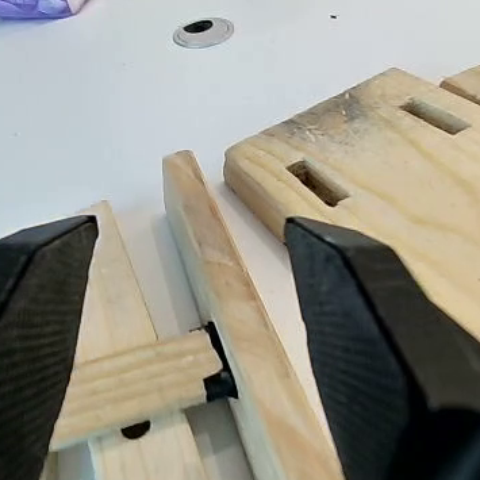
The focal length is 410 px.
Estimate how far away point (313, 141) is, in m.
0.229
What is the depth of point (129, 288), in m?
0.194
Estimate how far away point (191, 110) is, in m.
0.312
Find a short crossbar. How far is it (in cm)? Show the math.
Pixel: (137, 383)
Endpoints: (117, 351), (140, 422)
Span in the image = sqrt((140 - 117)^2 + (422 - 351)^2) = 75 px
True span ≈ 2.7 cm
Distance from the camera = focal length * true span / span in the image = 410 * 2.7 / 75 = 14.8 cm
